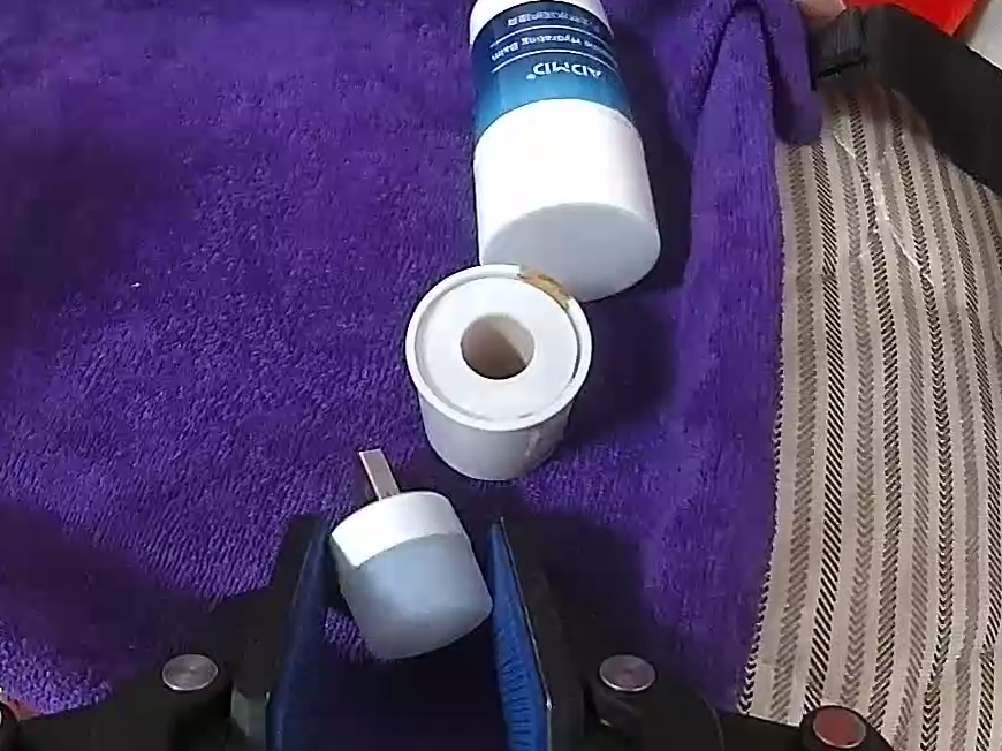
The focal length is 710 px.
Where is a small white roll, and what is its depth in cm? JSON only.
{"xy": [498, 341], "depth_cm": 11.8}
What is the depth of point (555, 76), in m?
0.13
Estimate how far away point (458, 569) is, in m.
0.11
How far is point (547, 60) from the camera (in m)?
0.14
